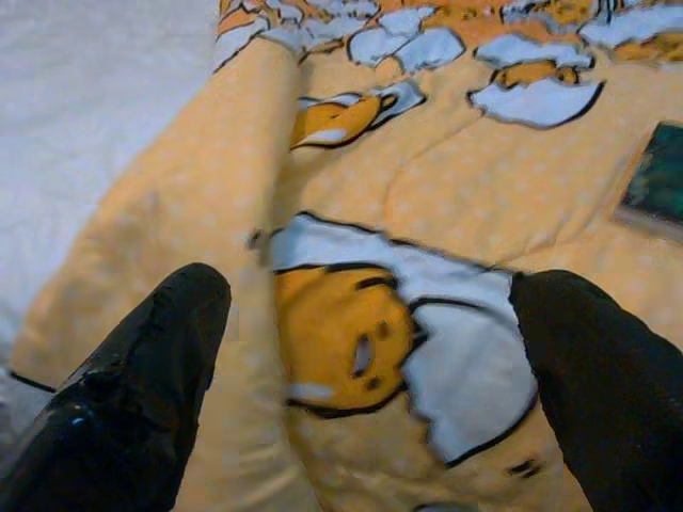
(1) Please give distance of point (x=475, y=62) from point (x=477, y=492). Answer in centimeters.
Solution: 47.6
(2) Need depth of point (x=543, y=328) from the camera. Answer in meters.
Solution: 0.090
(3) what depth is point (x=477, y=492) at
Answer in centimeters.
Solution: 30.5
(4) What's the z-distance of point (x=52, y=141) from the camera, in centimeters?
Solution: 50.6
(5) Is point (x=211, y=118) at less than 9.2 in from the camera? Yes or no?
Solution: No
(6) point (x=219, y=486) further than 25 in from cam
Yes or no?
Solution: No
